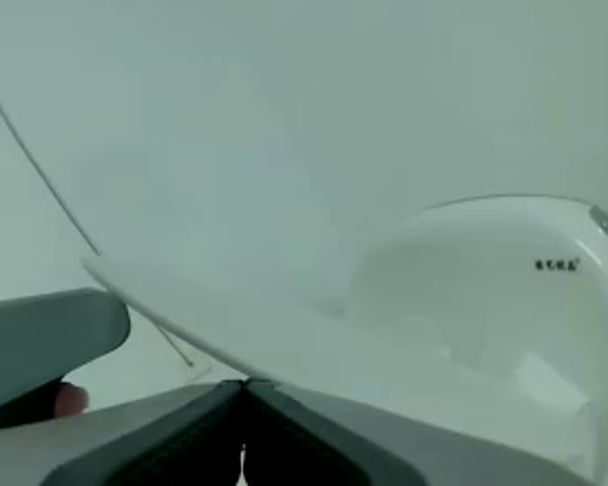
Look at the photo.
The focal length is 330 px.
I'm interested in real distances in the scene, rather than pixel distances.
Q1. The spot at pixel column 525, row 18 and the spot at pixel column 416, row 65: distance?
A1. 226mm

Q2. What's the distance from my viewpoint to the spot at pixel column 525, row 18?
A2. 409mm

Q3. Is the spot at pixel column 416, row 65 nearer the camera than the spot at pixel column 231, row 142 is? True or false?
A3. true

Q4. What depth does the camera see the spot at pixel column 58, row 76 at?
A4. 700mm

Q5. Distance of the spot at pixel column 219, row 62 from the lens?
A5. 944mm

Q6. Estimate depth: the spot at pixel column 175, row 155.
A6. 870mm

